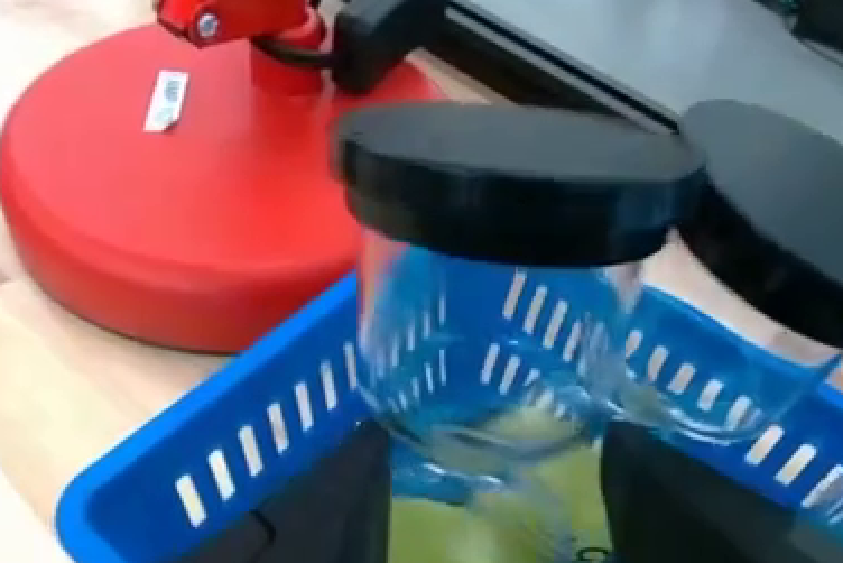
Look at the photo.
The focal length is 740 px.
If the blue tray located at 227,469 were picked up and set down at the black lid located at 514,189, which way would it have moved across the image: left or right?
right
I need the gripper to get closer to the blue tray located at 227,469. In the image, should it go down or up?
down
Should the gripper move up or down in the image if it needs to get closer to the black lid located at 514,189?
up
